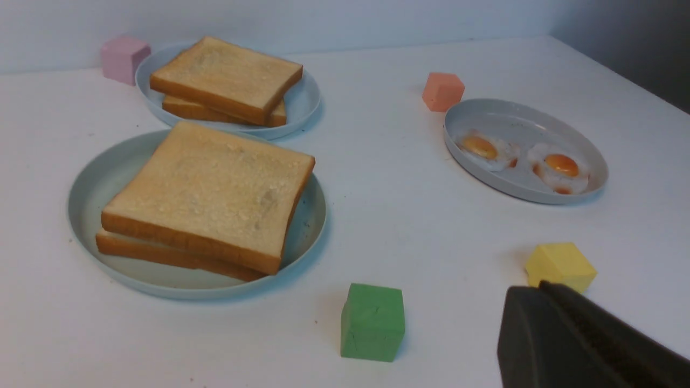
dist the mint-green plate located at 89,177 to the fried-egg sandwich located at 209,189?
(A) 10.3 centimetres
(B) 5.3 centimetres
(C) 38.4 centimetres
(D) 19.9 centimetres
(A)

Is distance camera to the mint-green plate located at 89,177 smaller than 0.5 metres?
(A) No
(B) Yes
(B)

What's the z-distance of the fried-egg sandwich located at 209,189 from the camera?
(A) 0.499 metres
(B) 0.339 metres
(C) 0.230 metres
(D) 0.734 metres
(B)

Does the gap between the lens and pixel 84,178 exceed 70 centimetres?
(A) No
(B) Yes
(A)

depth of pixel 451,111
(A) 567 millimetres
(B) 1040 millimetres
(A)

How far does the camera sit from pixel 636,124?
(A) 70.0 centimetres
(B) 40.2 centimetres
(A)

